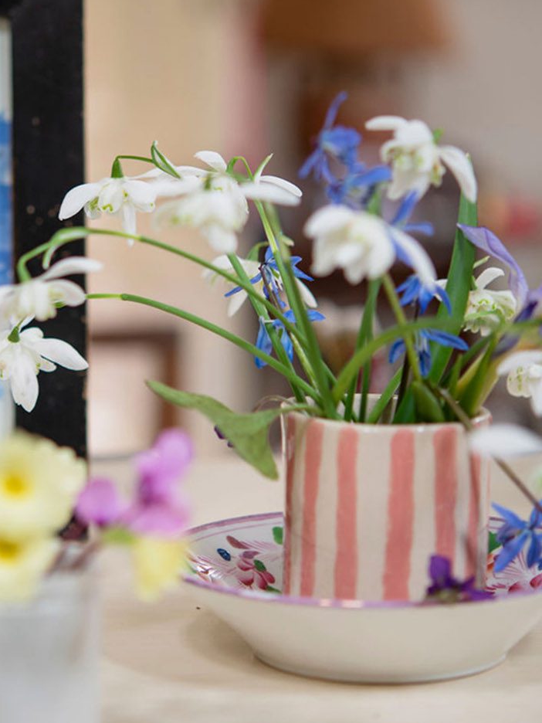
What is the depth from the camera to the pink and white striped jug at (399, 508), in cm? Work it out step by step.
Edges: (284, 508), (488, 508)
Physical size parallel to the image plane ≈ 6.6 cm
Size in pixels = 488 − 284 = 204 px
Focal length ≈ 2890 px
Distance from the camera = focal length × physical size ÷ size in pixels = 2890 × 6.6 ÷ 204 = 93.5 cm
